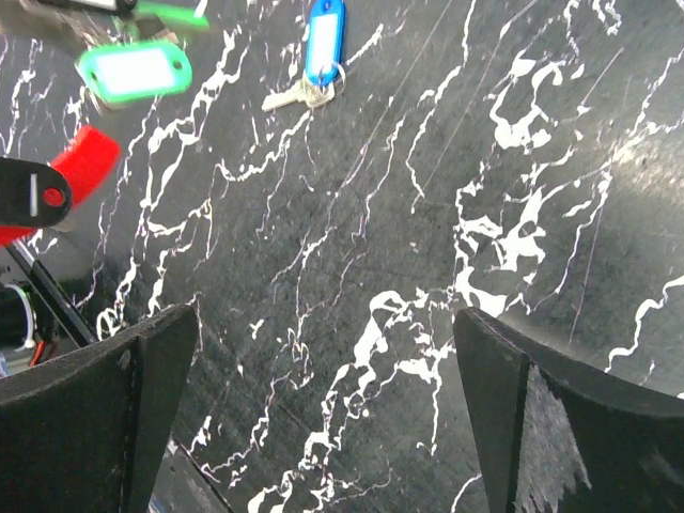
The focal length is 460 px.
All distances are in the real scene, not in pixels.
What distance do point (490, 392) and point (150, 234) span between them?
12.18 inches

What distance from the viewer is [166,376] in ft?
0.40

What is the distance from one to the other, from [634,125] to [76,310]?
448 millimetres

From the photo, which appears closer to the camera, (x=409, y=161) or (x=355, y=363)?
(x=409, y=161)

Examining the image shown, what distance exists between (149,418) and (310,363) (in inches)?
7.10

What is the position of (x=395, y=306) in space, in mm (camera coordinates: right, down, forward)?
(30, 27, 253)

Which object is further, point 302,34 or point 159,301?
point 159,301

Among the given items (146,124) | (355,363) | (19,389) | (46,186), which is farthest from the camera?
(146,124)

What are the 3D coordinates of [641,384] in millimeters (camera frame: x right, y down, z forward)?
(129, 55, 195)

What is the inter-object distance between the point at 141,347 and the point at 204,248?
227mm

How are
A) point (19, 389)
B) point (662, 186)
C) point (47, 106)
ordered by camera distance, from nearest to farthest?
1. point (19, 389)
2. point (662, 186)
3. point (47, 106)

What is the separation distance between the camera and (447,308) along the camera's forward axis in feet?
0.78

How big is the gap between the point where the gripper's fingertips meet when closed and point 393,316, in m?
0.11

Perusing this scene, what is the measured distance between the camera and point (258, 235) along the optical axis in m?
0.30

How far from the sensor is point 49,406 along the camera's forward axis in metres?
0.07

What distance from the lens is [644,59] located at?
18.6cm

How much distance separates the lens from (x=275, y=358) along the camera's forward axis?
0.989 ft

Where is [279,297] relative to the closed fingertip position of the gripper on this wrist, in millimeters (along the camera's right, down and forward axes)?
(-34, 7, 147)

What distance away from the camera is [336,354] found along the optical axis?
0.28 meters

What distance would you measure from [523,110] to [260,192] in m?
0.16

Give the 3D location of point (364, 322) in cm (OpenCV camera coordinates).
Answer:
(1.3, 3.8, 26.5)

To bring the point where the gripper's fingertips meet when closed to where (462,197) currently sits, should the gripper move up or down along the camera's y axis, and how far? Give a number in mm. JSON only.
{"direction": "up", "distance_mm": 48}

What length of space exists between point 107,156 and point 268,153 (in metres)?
0.12

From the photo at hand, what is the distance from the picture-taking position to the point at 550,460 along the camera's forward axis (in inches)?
3.18

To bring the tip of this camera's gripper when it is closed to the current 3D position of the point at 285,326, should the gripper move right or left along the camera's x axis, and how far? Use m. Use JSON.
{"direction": "left", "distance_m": 0.029}

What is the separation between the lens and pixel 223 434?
334 mm

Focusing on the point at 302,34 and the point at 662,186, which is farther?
the point at 302,34
